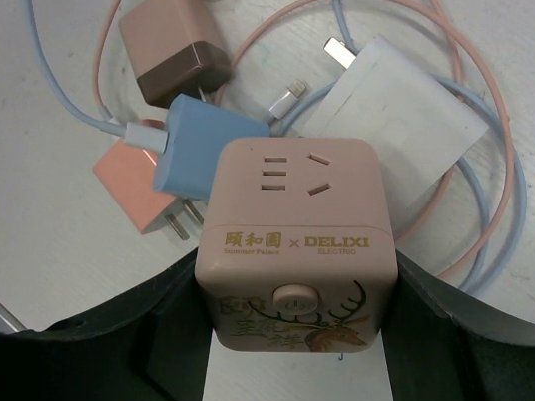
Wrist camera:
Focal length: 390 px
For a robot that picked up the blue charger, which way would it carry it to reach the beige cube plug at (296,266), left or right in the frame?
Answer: right
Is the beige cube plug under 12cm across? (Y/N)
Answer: Y
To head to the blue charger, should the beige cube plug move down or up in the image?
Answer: up
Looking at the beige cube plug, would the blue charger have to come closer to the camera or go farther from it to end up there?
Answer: closer
